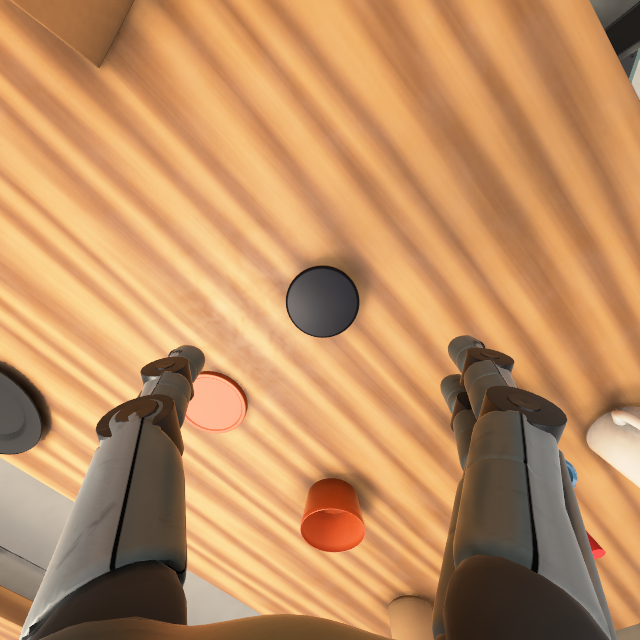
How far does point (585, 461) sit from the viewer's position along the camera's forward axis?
34.6cm

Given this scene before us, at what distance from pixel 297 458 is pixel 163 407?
0.354 m

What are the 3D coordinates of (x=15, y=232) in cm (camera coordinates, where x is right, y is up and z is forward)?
(-37.4, 10.7, 28.0)

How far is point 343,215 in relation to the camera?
25.7 centimetres

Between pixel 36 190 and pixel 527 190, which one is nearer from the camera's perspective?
pixel 527 190

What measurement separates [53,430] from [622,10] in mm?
1304

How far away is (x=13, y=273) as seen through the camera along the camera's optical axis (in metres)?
0.296

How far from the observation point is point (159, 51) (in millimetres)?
221

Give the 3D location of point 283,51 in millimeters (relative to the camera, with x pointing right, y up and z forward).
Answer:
(-35, 255, 216)

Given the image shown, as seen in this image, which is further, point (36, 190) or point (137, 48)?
point (36, 190)

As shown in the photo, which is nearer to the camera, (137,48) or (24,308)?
(137,48)

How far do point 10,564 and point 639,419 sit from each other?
146.2 cm

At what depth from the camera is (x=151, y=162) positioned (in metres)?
0.250

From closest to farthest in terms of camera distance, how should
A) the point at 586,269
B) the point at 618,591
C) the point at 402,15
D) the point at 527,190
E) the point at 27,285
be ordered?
the point at 402,15 < the point at 527,190 < the point at 586,269 < the point at 27,285 < the point at 618,591

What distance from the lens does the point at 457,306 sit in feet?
0.928

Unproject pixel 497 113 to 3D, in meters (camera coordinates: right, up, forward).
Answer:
(0.174, 0.203, 0.223)

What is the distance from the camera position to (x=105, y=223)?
27.2 centimetres

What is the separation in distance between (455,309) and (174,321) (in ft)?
1.200

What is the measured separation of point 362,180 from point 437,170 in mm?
79

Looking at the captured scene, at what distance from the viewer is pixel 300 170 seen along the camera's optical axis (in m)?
0.246

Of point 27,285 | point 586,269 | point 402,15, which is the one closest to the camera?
point 402,15

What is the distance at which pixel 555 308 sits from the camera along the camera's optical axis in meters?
0.278

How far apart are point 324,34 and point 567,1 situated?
0.694 ft
